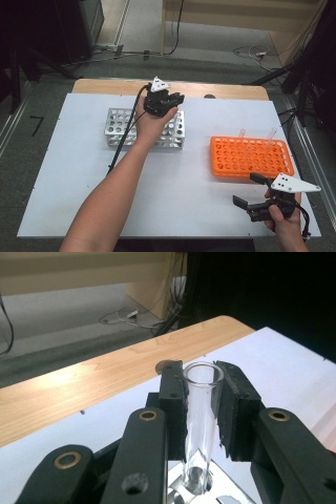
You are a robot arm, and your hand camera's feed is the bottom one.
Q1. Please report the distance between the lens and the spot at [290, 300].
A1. About 1.00 m

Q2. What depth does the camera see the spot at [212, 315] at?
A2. About 1.40 m

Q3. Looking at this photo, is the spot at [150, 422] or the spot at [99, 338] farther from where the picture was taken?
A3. The spot at [99, 338]

